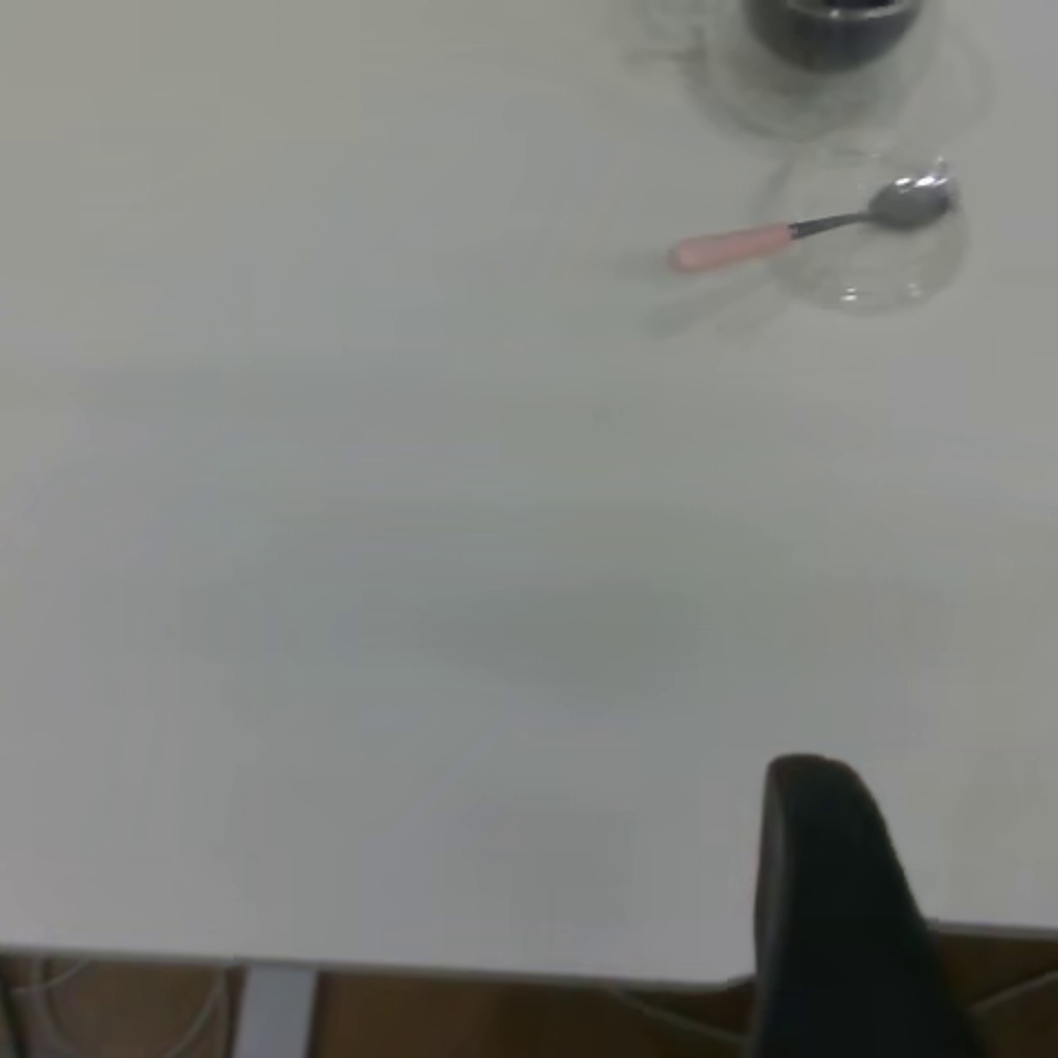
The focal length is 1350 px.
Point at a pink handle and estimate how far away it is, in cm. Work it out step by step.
Pixel: (708, 252)
Edges: (670, 260), (791, 236)
Size in pixels = √((791 − 670)² + (260 − 236)²) = 123 px
True size ≈ 5.4 cm
Distance = focal length × true size ÷ size in pixels = 1350 × 5.4 ÷ 123 = 59.3 cm
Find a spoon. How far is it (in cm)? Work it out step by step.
Pixel: (920, 199)
Edges: (682, 271), (954, 187)
Size in pixels = √((954 − 682)² + (271 − 187)²) = 285 px
True size ≈ 12.7 cm
Distance = focal length × true size ÷ size in pixels = 1350 × 12.7 ÷ 285 = 60.2 cm
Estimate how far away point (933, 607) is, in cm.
50.6
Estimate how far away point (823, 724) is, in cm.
48.5
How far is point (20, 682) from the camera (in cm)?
48.7
